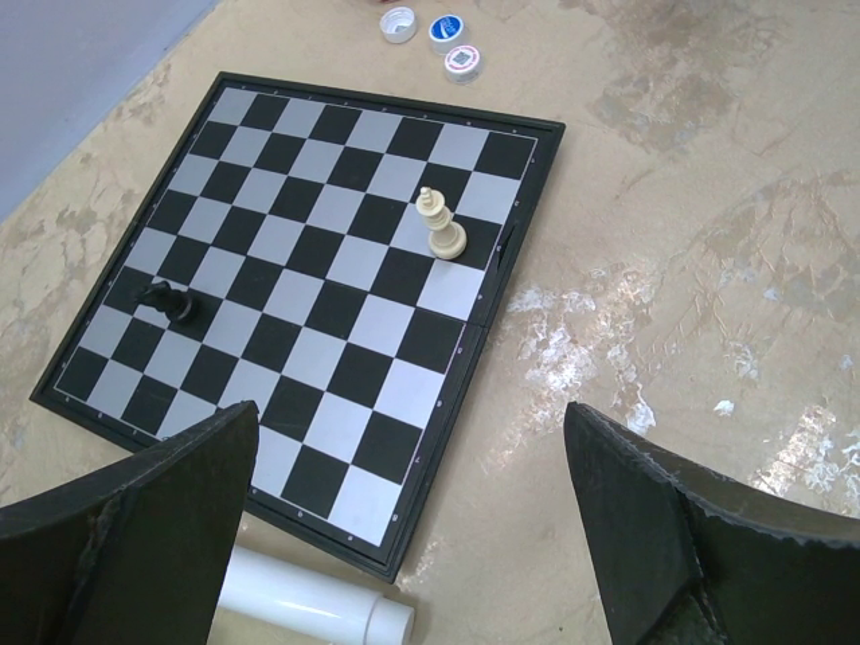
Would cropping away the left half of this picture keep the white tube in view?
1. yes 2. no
2. no

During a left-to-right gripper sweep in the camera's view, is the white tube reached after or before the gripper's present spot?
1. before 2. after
1. before

